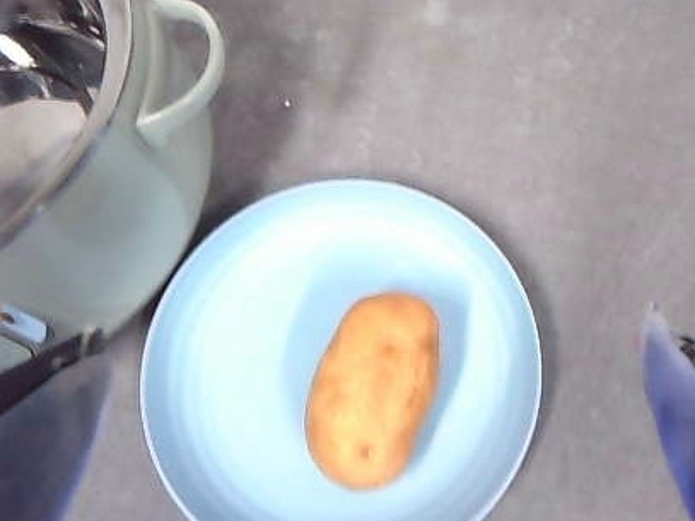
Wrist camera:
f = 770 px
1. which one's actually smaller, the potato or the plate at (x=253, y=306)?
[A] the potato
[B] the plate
A
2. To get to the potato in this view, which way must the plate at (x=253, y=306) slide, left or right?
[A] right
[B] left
A
